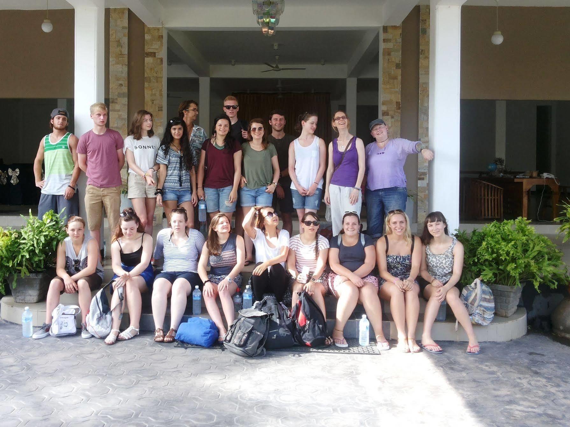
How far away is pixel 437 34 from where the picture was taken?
201 inches

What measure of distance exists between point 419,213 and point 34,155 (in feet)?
39.5

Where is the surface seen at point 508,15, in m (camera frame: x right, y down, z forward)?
(3.48, -3.09, 8.34)

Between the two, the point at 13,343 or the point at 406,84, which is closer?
the point at 13,343

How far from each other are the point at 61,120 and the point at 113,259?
1.53 metres

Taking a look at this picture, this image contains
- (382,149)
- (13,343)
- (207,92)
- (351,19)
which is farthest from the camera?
(207,92)

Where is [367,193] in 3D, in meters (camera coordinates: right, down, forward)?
(0.75, -0.18, 4.90)

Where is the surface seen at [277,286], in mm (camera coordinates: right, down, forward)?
(-65, 592, 4312)

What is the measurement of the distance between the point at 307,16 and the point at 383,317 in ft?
16.4

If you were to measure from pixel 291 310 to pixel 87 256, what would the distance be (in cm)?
185

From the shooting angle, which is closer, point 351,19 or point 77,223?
point 77,223

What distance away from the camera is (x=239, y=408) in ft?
9.67

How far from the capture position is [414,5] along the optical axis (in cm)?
684

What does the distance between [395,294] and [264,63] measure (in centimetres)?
838

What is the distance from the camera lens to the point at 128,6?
6726mm

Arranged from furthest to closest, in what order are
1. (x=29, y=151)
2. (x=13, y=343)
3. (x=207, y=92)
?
(x=29, y=151), (x=207, y=92), (x=13, y=343)

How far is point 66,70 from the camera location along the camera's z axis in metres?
8.46

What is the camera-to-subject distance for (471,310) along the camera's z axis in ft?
13.9

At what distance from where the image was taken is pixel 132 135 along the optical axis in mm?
4918

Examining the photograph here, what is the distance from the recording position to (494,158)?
14.3m

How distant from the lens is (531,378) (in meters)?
3.49

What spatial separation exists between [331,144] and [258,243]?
1126mm

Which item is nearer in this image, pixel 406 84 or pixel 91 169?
pixel 91 169
